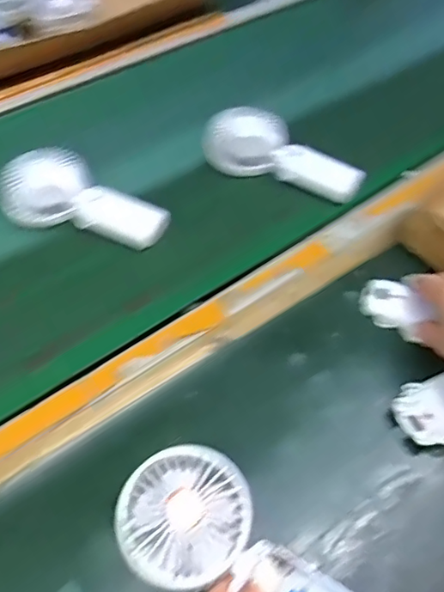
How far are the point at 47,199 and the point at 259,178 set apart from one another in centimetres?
23.7

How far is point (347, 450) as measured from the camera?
0.461 metres

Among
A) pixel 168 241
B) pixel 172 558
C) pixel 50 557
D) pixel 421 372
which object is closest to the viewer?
pixel 172 558

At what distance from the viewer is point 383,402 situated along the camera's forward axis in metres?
0.486

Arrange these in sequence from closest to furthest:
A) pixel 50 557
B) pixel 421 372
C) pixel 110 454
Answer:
1. pixel 50 557
2. pixel 110 454
3. pixel 421 372

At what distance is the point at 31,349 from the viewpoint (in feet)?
2.080

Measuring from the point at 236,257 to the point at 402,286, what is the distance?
17.8cm

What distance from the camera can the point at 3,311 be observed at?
0.625 metres

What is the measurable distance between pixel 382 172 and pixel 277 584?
2.896 ft

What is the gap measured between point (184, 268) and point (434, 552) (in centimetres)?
36.3

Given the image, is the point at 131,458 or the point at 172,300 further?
the point at 172,300

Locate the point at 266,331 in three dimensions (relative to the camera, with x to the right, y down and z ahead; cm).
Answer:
(4.0, 3.1, 50.4)

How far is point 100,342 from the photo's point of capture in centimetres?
65.0

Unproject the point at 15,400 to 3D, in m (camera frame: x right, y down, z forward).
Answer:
(-0.232, 0.116, 0.620)

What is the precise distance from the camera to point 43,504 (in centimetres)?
42.2

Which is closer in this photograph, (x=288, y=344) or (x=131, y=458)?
(x=131, y=458)

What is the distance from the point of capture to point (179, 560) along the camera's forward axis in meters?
0.365

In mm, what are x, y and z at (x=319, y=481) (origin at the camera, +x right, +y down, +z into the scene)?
(76, 144, 449)

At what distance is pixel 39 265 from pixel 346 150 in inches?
27.94

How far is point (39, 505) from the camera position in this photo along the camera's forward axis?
0.421 m

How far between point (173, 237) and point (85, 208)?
0.107m

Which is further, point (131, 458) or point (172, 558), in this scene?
point (131, 458)

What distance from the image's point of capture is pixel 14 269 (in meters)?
0.626
